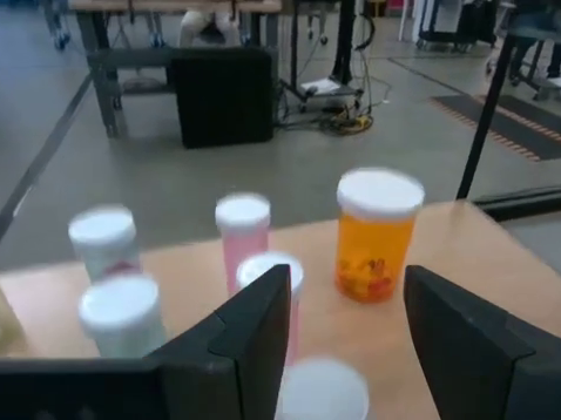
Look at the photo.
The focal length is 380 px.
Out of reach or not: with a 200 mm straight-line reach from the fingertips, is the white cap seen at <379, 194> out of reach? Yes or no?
No

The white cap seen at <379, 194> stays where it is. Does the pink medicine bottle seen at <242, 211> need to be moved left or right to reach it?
right

